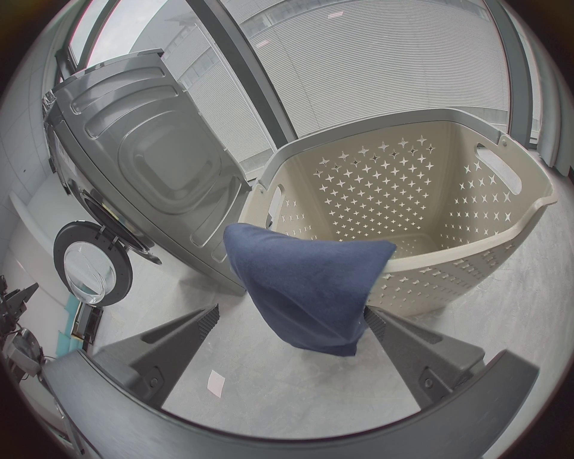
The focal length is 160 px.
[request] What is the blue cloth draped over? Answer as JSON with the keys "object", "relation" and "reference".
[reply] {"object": "blue cloth", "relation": "on", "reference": "edge of the beige laundry basket"}
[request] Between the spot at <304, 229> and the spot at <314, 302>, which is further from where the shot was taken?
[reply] the spot at <304, 229>
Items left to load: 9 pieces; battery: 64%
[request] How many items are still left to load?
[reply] 9 pieces
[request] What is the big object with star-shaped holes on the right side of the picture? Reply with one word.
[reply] Basket
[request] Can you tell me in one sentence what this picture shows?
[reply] A gripper's two dark jaws are near a blue cloth draped over the edge of a beige laundry basket, with a grey front-loading laundry machine on the left and large windows behind.
